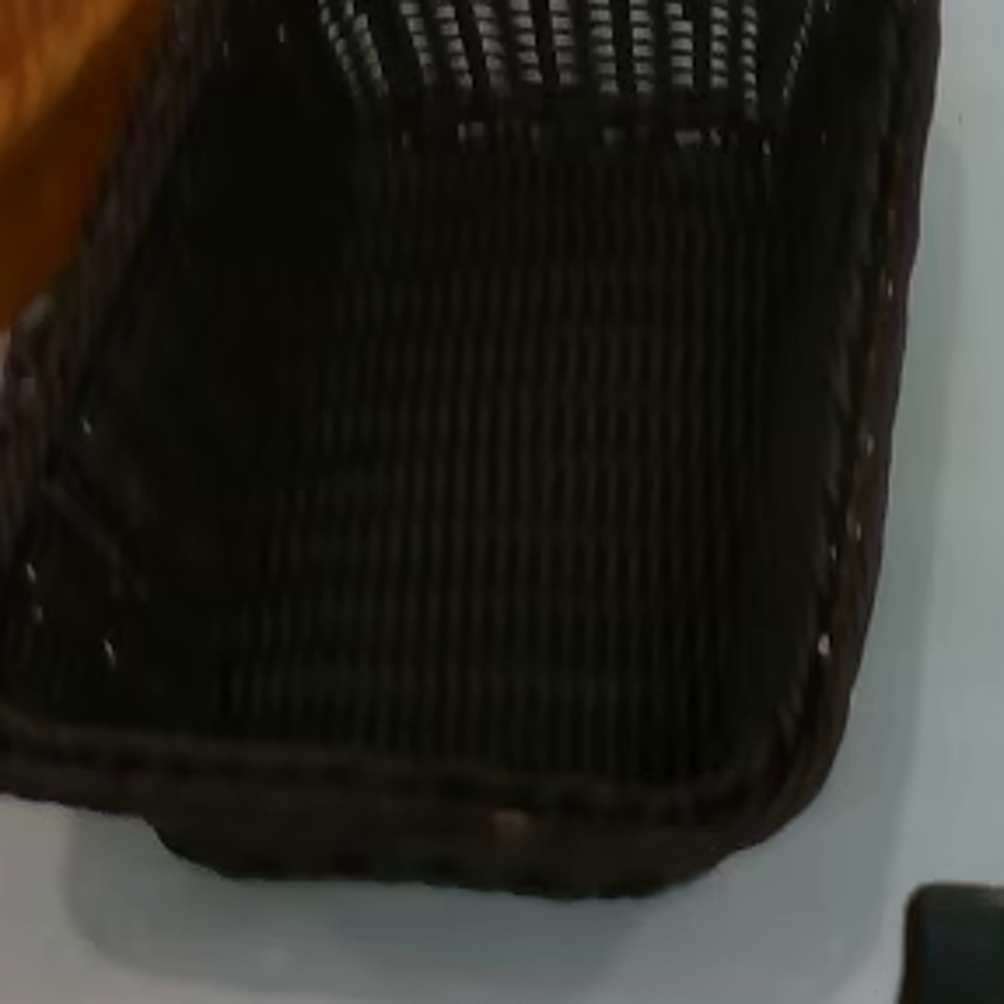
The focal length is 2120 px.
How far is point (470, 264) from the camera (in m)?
0.628
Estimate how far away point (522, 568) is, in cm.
56.5
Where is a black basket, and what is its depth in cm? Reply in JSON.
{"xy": [421, 529], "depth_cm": 57.4}
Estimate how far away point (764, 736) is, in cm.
43.5
